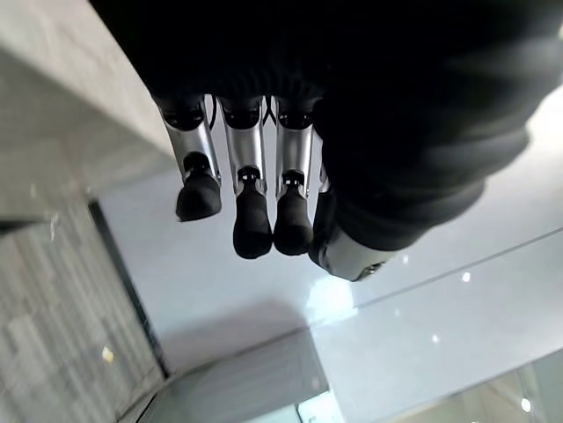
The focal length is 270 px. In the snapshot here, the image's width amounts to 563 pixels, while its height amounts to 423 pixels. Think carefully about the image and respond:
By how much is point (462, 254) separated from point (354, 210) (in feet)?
5.18

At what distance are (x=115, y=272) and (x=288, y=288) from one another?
0.82 metres

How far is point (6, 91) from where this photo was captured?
133 mm

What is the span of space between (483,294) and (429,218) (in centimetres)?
169.8

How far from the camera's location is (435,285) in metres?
1.41

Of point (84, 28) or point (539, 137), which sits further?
point (539, 137)

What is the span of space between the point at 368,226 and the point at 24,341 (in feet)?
3.64

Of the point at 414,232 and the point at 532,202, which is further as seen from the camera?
the point at 532,202

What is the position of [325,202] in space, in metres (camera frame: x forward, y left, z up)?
(0.098, -0.013, 0.009)

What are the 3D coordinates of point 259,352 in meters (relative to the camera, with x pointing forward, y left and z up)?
(1.259, 0.130, -0.565)

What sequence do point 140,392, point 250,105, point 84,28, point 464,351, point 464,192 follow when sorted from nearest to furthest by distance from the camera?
point 464,192 < point 250,105 < point 84,28 < point 140,392 < point 464,351

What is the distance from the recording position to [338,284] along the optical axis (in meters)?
1.39

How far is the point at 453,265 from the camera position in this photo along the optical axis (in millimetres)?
1401

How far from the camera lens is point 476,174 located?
6.3 cm

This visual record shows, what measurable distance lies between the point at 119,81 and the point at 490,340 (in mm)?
1852

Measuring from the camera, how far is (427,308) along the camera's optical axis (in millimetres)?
1416

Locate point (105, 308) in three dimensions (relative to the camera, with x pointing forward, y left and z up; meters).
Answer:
(1.145, 0.753, -0.334)

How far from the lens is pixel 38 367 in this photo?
2.630ft

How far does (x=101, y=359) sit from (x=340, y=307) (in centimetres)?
103.2

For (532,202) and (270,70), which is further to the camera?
(532,202)

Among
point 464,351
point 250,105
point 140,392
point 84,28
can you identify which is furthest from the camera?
point 464,351

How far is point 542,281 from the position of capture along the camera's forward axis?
1.44m

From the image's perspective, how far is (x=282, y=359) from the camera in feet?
3.67
